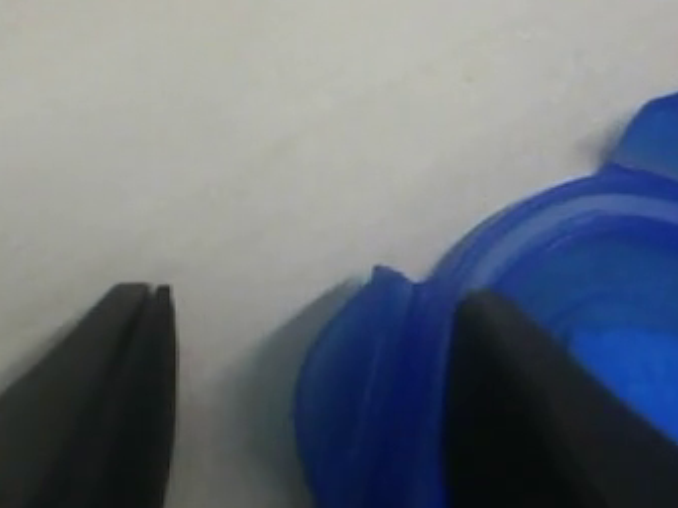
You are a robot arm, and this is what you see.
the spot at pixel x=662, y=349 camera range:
151 millimetres.
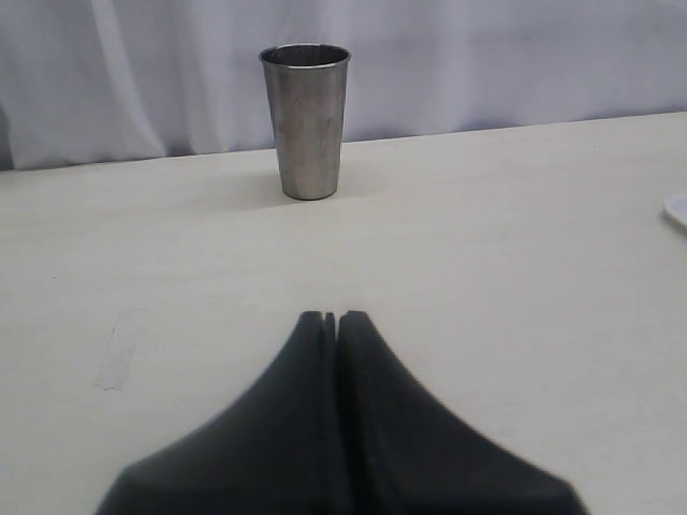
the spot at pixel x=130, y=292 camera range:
424 millimetres.
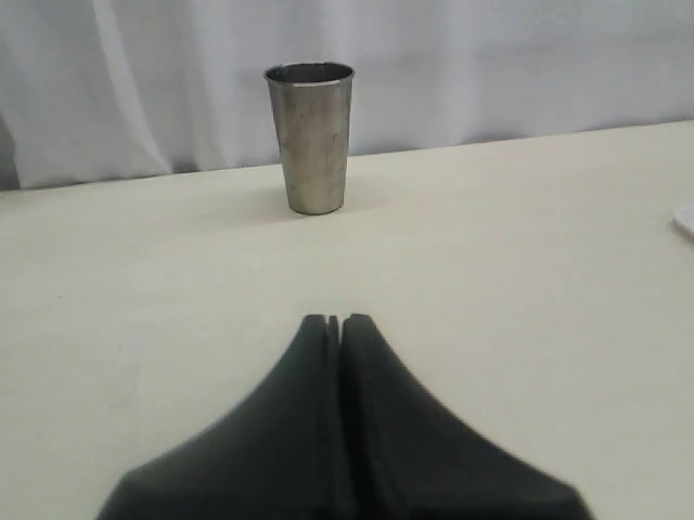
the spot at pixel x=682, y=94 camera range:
757 millimetres.
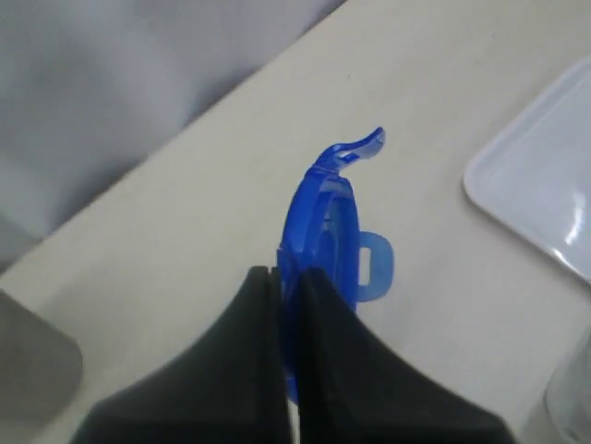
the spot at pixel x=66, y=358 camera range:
336 millimetres.
